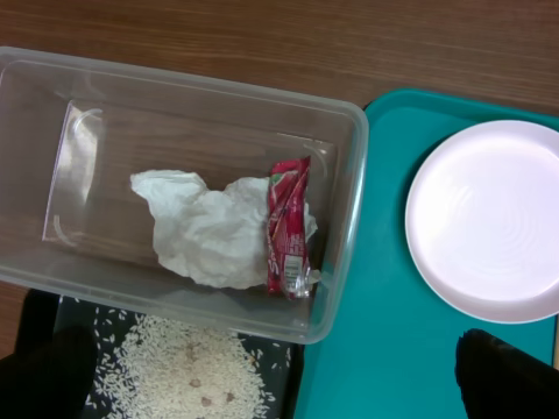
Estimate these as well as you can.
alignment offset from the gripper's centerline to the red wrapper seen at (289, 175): 0.010 m right / 0.058 m down
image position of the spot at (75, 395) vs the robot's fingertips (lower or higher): lower
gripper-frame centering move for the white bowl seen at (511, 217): 0.226 m right / 0.095 m down
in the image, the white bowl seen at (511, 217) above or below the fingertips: above
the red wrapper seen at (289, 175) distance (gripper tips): 0.274 m
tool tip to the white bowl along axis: 0.253 m
